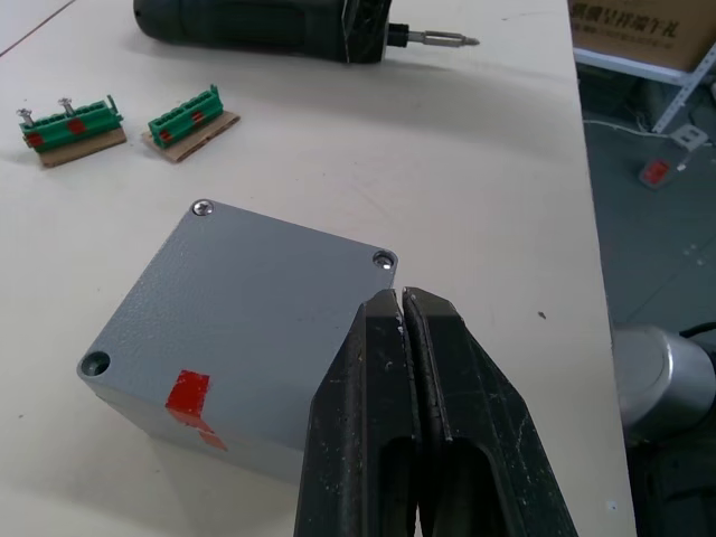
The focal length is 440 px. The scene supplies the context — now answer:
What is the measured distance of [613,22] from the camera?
1282 millimetres

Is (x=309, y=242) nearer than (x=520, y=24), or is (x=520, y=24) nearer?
(x=309, y=242)

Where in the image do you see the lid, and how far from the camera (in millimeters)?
[241,308], 135 millimeters

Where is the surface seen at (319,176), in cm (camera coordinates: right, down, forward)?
(-2.3, -5.1, 25.3)

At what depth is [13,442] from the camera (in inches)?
6.31

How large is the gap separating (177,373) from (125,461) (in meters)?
0.064

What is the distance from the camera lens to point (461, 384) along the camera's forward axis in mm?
65

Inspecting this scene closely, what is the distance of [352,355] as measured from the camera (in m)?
0.072

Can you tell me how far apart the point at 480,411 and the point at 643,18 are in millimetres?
1614

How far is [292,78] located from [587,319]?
0.239 metres

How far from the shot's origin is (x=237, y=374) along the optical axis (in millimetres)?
124

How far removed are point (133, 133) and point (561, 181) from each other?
261 mm

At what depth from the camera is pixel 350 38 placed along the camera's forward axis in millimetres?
295

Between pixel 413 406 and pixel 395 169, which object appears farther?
pixel 395 169

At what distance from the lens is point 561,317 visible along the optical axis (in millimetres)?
215

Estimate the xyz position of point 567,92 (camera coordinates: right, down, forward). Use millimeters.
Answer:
(158, -132, 333)

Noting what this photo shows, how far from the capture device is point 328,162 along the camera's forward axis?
26.0 cm

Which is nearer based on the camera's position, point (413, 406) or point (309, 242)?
point (413, 406)
